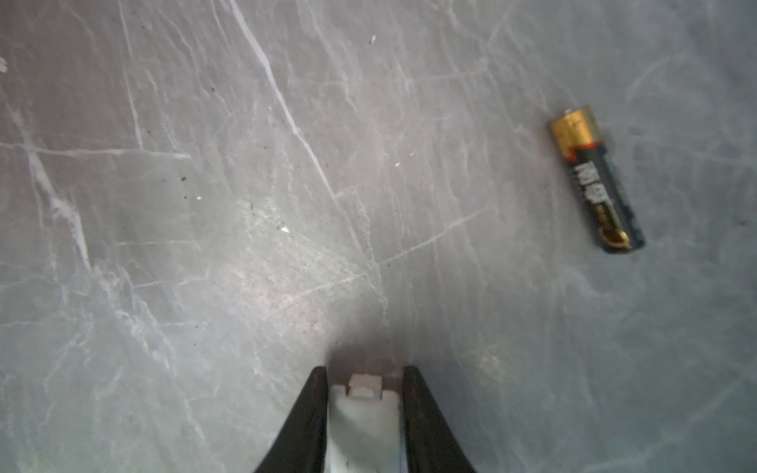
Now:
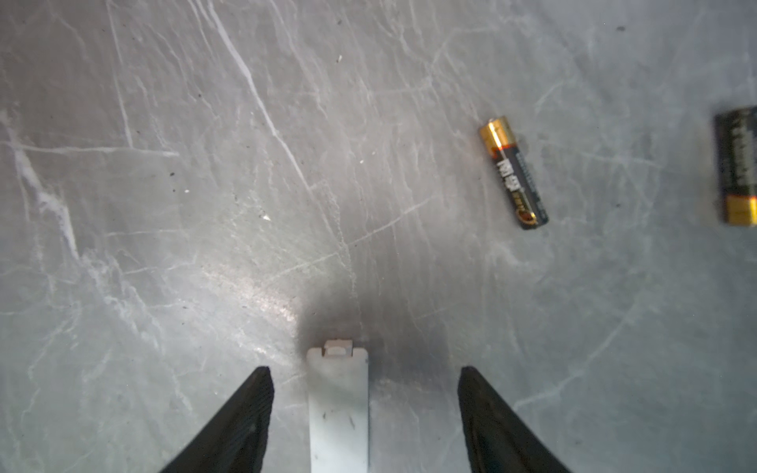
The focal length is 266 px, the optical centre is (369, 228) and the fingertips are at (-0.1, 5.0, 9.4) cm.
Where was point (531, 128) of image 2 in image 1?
[620, 120]
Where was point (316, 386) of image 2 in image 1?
[339, 428]
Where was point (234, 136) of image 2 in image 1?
[250, 136]
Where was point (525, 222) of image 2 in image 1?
[611, 244]
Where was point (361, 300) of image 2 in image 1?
[393, 330]
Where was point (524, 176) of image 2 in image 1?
[613, 185]
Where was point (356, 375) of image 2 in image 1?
[385, 422]
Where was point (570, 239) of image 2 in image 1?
[670, 265]
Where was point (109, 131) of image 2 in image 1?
[119, 131]
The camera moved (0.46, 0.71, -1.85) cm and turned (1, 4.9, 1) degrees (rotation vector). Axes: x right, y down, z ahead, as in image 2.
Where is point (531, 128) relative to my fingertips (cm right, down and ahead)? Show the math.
Match in image 1: (620, 120)
Lens distortion: small
Corrected for the turn = (620, 120) rotated by (-1, -4.9, -1) degrees = (577, 129)
Disparity in x = 577 - 531 = 46 px
Pixels from centre = 577 - 369 = 208 px
Depth = (focal length · move right - pixels from centre · move ahead) / disparity = (266 · 0.46 - 208 · (-1.85)) / 46 = (122.36 - (-384.8)) / 46 = 507.16 / 46 = 11.0 cm
Right of the camera ≈ 6.7 cm
Down from the camera ≈ -3.9 cm
From the fingertips = (right, down, depth) - fingertips = (6.7, -3.9, 11.0) - (-0.1, 5.0, 9.4) = (6.8, -8.9, 1.6) cm
If I closed now, would that point be between the fingertips? no
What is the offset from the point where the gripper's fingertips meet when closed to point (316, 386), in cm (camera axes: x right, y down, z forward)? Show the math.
Match in image 1: (339, 428)
Lens distortion: small
Corrected for the turn = (339, 428) rotated by (-1, -4.9, -1) degrees = (319, 439)
Disparity in y = 439 - 386 = 53 px
Pixels from centre = 439 - 228 = 211 px
Depth = (focal length · move down - pixels from centre · move ahead) / disparity = (266 · 0.71 - 211 · (-1.85)) / 53 = (188.86 - (-390.35)) / 53 = 579.21 / 53 = 10.9 cm
Right of the camera ≈ -2.2 cm
Down from the camera ≈ 6.1 cm
From the fingertips = (right, down, depth) - fingertips = (-2.2, 6.1, 10.9) - (-0.1, 5.0, 9.4) = (-2.1, 1.1, 1.5) cm
If I closed now, would that point be between the fingertips? maybe
